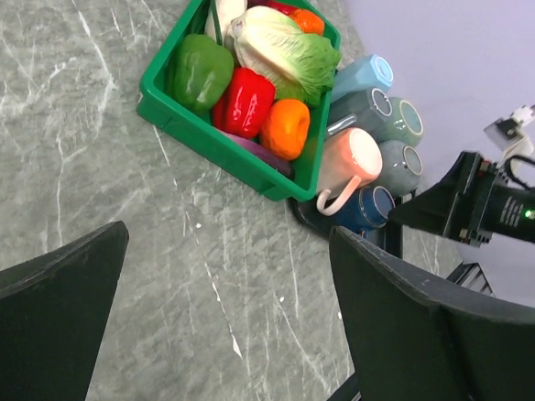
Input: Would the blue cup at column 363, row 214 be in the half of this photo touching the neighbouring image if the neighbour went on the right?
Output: yes
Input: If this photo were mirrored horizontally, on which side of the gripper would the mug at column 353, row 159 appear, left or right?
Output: left
